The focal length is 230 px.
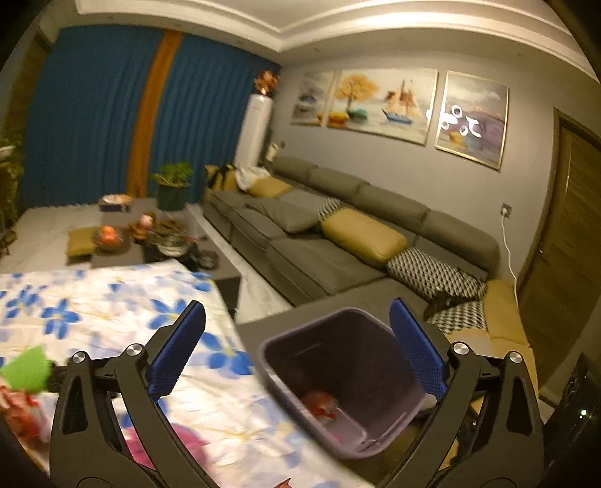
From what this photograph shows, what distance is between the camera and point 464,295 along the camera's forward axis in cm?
99.0

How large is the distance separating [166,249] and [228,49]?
316.9cm

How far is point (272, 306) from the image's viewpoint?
57.43 inches

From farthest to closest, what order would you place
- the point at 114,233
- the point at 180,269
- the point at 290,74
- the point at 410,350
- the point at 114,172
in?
1. the point at 290,74
2. the point at 114,172
3. the point at 114,233
4. the point at 180,269
5. the point at 410,350

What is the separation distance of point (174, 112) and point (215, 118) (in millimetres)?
610

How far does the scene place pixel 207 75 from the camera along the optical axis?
2.35 meters

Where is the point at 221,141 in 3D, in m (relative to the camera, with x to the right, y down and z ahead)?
(-1.098, -1.405, 2.947)

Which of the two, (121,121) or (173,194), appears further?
(121,121)

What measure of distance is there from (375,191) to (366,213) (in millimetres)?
201

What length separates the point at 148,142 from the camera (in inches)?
89.81

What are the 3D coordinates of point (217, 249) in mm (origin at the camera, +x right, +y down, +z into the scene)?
(-420, 53, 1148)

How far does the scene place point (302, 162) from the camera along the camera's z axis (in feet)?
8.35

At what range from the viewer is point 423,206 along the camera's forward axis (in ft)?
5.22

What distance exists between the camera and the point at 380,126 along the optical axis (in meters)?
1.92

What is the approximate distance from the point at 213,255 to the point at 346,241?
0.99 metres

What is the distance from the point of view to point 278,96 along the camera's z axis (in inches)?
119.05

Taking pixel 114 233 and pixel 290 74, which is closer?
pixel 114 233

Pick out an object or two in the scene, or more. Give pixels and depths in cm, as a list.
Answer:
- floral cloth [113, 300]: 32.2 cm
